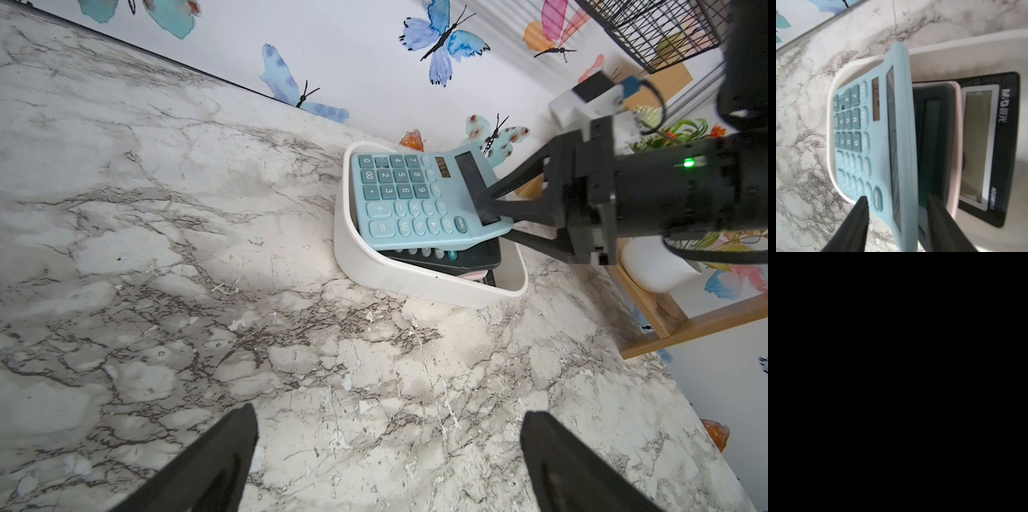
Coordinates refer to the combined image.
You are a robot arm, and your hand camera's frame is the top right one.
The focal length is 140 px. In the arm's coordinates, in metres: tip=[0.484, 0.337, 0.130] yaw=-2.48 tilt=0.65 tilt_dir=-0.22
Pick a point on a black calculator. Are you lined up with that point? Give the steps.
Black calculator: at (1001, 131)
Spot straight below the gripper: (930, 166)
Error right in the picture ~ 0.072 m
Error up in the picture ~ 0.047 m
Picture right, in the arm's axes = (cos(yaw), sin(yaw)) = (cos(-2.48), sin(-2.48)) = (-0.789, -0.614)
Picture up, in the arm's axes = (-sin(yaw), cos(yaw)) = (0.614, -0.789)
Move = error right * picture right + error up * picture up = 0.072 * (-0.789, -0.614) + 0.047 * (0.614, -0.789) = (-0.028, -0.081) m
Target = tip + move = (0.484, 0.337) + (-0.028, -0.081) = (0.456, 0.256) m
Length of the move = sqrt((-0.028)**2 + (-0.081)**2) = 0.086 m
Lined up (within 0.02 m)? 0.086 >= 0.02, so no
